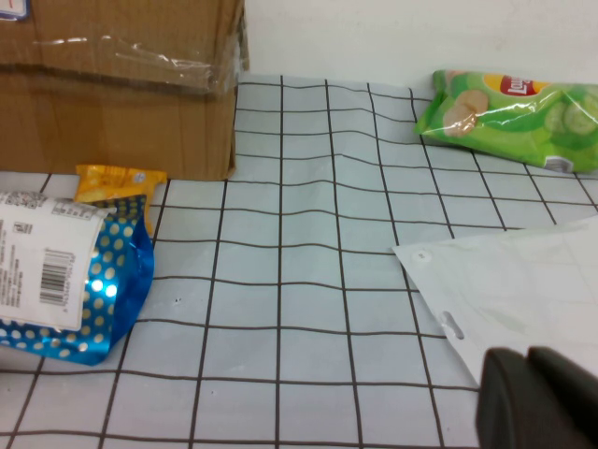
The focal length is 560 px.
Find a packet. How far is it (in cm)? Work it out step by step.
Pixel: (538, 123)
Edge pixels: (505, 157), (514, 76)
Apparent size = √((514 - 505)² + (157 - 76)²) = 81 px
Physical size ≈ 7.8 cm
Depth = focal length × physical size / apparent size = 560 × 7.8 / 81 = 53.9 cm
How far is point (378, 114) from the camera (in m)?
0.599
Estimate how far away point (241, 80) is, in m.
0.617
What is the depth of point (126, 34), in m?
0.380
